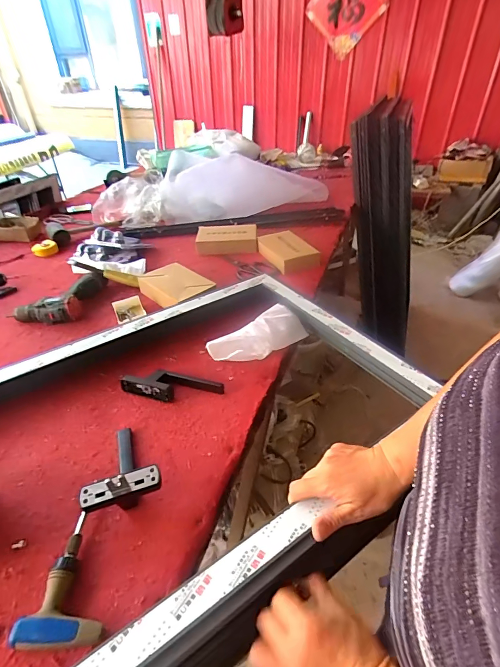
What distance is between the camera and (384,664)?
0.320m

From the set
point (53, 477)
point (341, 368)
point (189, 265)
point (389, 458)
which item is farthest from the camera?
point (341, 368)

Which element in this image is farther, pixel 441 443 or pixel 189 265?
pixel 189 265

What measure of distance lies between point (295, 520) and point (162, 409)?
0.310m

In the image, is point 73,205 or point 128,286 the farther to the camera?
point 73,205

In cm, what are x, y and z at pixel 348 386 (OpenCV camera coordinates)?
(46.8, 25.1, 172.4)

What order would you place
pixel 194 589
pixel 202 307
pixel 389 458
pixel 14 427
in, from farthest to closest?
pixel 202 307 → pixel 14 427 → pixel 389 458 → pixel 194 589

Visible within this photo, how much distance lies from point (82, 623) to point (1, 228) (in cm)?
130.5

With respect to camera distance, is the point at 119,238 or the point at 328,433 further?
the point at 328,433

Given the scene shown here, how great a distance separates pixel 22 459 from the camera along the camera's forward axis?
0.567 m

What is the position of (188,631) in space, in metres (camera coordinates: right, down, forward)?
(-0.058, 0.280, 0.342)

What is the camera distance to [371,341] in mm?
665

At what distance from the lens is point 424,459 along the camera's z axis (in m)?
0.239

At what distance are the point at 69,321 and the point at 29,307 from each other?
9.6 centimetres

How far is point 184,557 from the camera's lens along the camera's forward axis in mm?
448

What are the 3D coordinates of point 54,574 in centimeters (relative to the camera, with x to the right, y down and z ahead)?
(-22.1, 27.3, 41.2)

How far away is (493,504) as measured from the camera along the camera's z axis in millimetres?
175

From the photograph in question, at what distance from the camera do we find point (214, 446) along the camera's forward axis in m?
0.571

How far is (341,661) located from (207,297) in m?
0.634

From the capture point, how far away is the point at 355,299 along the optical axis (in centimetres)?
220.6

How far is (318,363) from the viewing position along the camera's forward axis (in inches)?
63.42

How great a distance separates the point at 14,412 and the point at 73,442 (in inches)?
4.78

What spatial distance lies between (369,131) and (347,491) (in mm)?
1349
